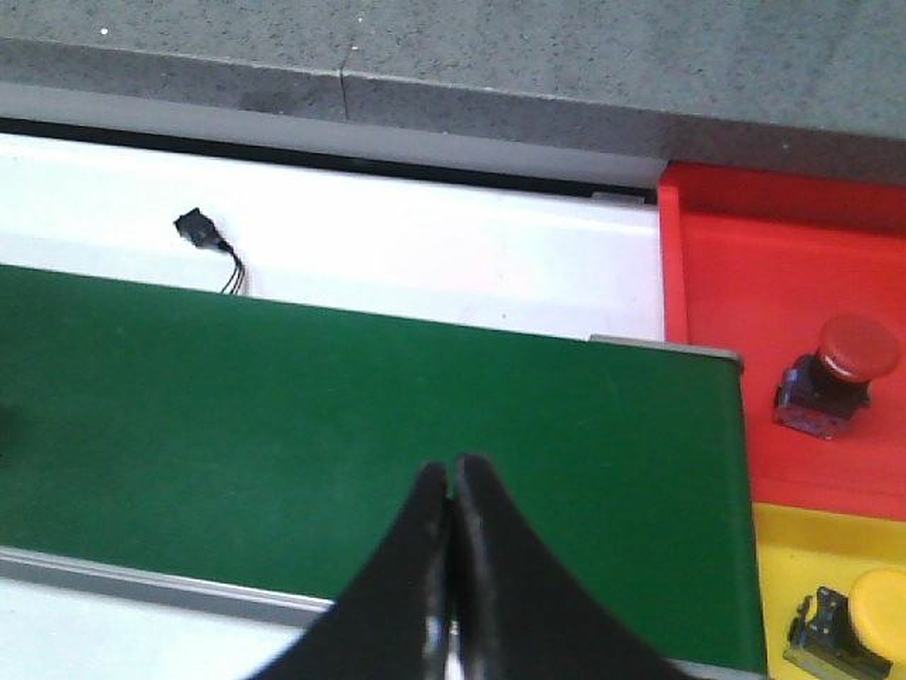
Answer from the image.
Which way should the red button located at column 857, row 347 slide to get farther from the centre of the photo, right or left?
A) right B) left
A
Turn this picture through a full turn: is the red button located at column 857, row 347 then on the left or right of it?
A) right B) left
A
If the camera rolled a full turn around its lens axis, which side of the image would the yellow button located at column 879, row 591 be on, right or left?
A) right B) left
A
If this photo were flipped horizontally, would the yellow button located at column 879, row 591 appear on the left or right side of the gripper?
A) right B) left
B
